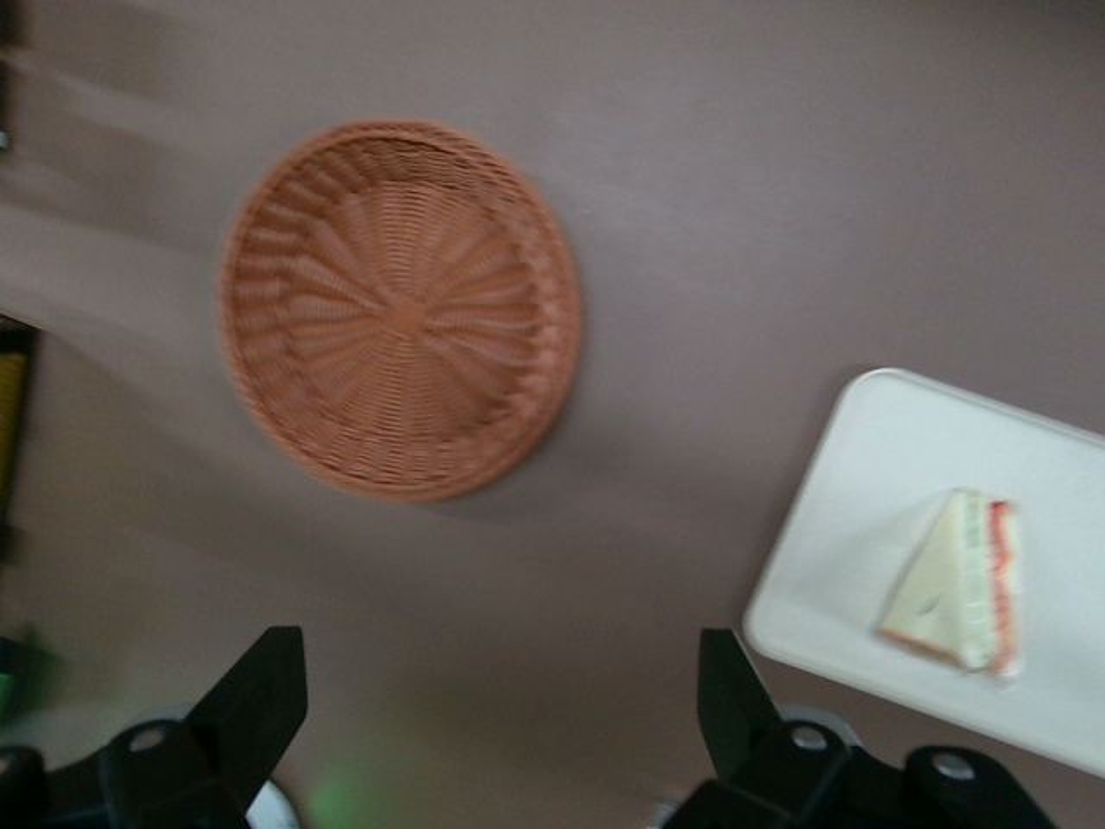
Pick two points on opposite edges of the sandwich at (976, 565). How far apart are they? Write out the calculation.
Real size ≈ 13.9 cm
Edge pixels: (941, 661), (1001, 500)
Size in the image = √((1001 - 941)² + (661 - 500)²) = 172 px
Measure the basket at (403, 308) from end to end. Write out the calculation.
Real size ≈ 28.9 cm
Edge pixels: (399, 121), (399, 499)
Size in the image = 499 - 121 = 378 px
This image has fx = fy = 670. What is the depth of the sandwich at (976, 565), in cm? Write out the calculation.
Distance = focal length × real size / size in the image = 670 × 13.9 / 172 = 54.1 cm
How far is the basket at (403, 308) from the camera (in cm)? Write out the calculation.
Distance = focal length × real size / size in the image = 670 × 28.9 / 378 = 51.2 cm
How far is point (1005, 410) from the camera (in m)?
0.53
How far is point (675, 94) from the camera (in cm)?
51.4
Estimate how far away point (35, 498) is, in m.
0.65
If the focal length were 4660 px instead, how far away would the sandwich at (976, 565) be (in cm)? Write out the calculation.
Distance = focal length × real size / size in the image = 4660 × 13.9 / 172 = 376.6 cm
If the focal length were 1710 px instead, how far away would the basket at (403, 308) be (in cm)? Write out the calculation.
Distance = focal length × real size / size in the image = 1710 × 28.9 / 378 = 130.7 cm
